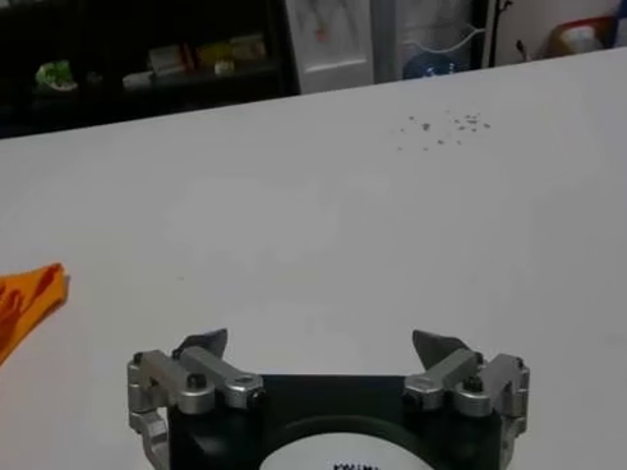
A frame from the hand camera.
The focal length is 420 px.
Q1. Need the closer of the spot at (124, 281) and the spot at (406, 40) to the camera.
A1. spot at (124, 281)

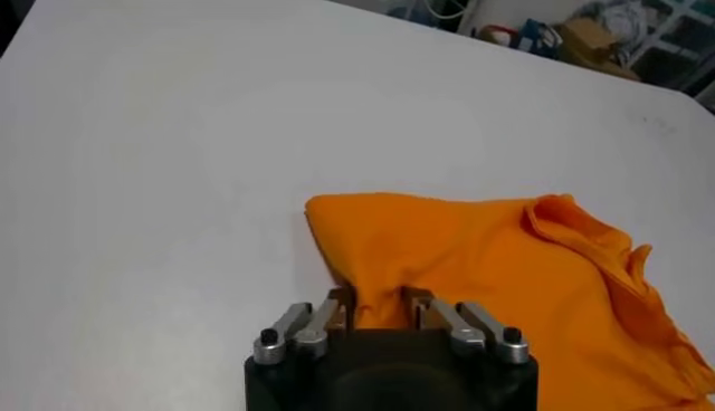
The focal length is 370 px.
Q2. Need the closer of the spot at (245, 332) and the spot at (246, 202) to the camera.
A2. spot at (245, 332)

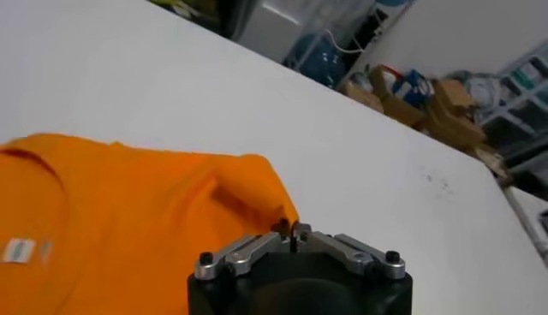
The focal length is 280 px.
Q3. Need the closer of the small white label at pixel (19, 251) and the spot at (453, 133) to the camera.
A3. small white label at pixel (19, 251)

